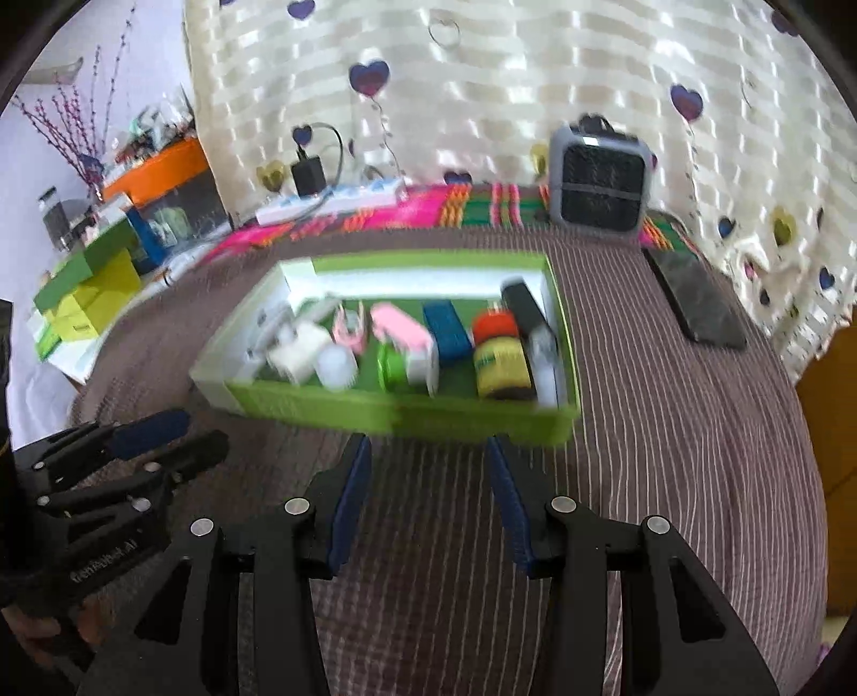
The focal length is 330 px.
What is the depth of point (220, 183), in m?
0.454
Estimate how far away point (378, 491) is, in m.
0.160
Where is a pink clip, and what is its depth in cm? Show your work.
Location: (349, 325)
Edges: (332, 328), (366, 328)
Apparent span = 366 - 332 = 34 px
Physical span ~ 2.4 cm
Distance from the camera = focal length * physical span / apparent span = 330 * 2.4 / 34 = 23.3 cm
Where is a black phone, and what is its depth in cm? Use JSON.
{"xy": [706, 317], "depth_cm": 21.1}
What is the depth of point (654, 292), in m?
0.251
